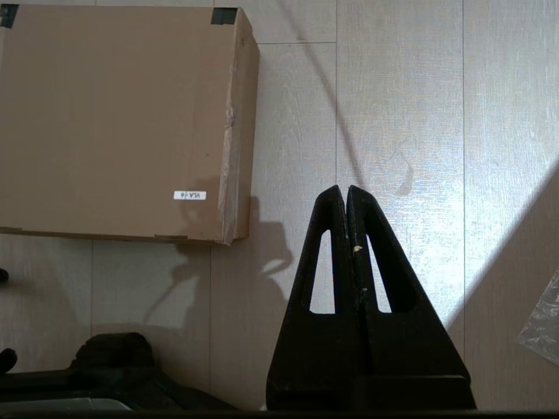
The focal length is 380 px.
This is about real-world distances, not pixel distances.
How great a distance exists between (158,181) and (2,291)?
0.411 m

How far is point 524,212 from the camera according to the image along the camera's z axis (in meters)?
0.530

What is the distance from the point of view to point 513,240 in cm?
53.2

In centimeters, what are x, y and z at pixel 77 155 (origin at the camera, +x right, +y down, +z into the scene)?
(-24.9, -6.8, 49.0)

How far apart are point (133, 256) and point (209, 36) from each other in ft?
1.182

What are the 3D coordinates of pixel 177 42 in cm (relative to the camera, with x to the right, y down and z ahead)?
(-12.8, -21.3, 49.0)

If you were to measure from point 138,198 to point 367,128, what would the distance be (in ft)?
1.121

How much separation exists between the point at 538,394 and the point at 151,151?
2.089 ft

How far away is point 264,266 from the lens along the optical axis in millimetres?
593

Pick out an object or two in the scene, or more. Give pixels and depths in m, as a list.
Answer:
- shoebox (103, 119): 0.492 m

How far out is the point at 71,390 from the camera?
411mm

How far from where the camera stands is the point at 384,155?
569mm

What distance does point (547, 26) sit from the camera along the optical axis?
20.67 inches

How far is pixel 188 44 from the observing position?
48.8cm

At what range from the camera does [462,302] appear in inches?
21.28
